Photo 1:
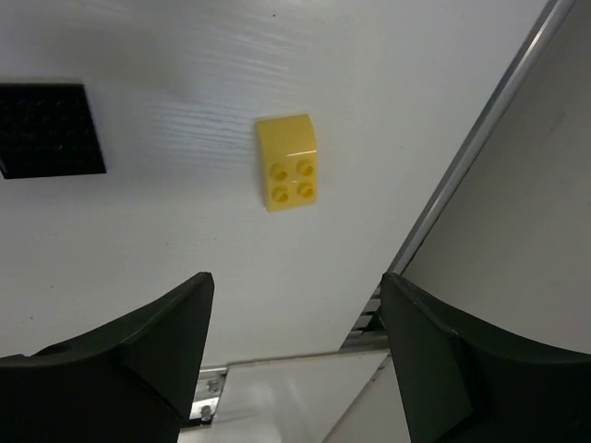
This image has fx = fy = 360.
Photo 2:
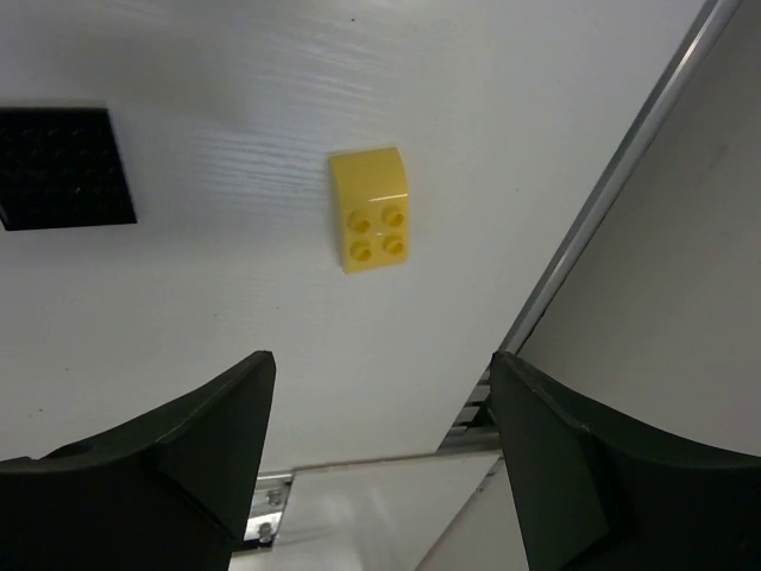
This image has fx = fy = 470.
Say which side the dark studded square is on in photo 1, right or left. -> left
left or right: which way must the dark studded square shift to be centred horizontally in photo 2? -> right
